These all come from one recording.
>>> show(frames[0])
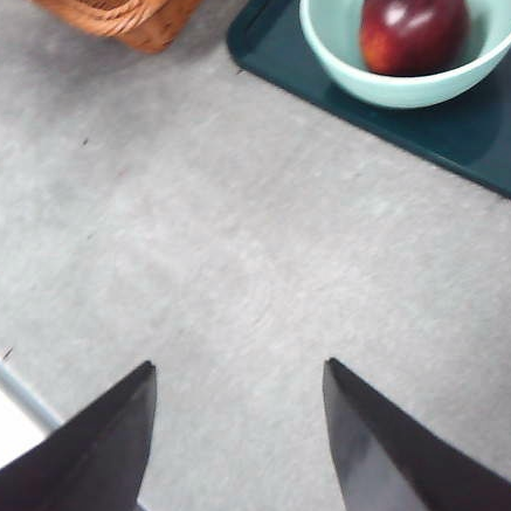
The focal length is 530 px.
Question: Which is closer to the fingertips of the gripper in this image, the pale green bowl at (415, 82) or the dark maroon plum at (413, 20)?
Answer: the pale green bowl

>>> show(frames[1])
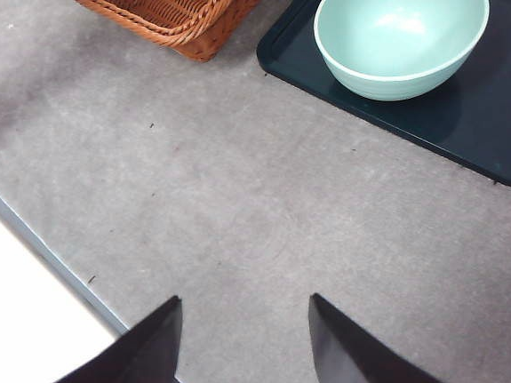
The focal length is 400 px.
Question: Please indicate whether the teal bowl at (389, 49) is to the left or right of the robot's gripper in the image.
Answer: right

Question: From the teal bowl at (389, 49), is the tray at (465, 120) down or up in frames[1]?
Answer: down

